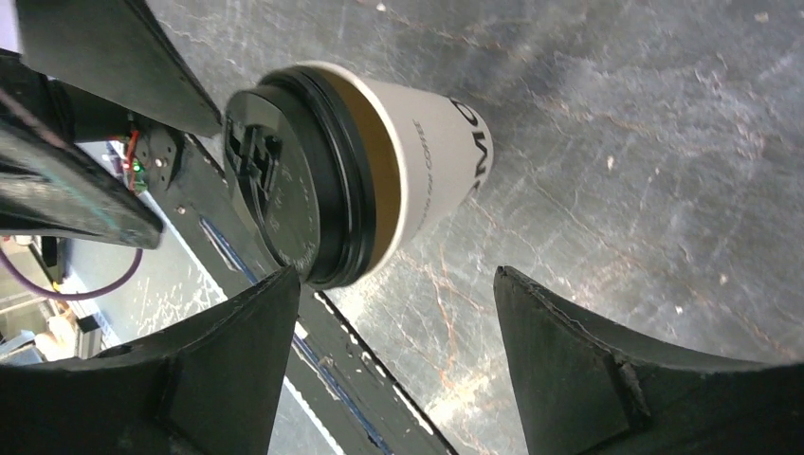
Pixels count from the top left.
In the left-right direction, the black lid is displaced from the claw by 3.2 centimetres to the left.
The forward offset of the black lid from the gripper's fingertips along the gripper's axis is 2.1 centimetres.
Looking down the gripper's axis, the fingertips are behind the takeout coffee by 2.2 centimetres.
